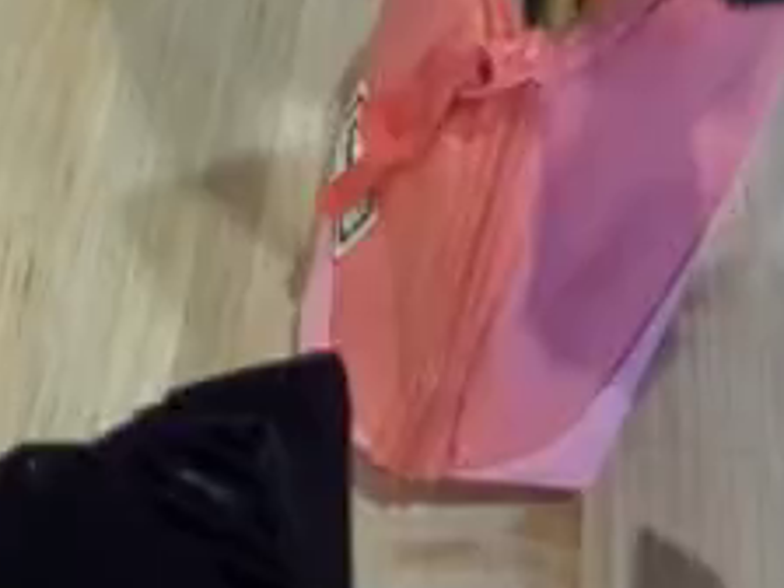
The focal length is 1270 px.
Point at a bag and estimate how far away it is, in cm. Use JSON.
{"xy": [540, 159], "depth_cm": 25.1}
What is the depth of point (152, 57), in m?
0.355
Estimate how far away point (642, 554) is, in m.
0.310
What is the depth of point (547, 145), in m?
0.251
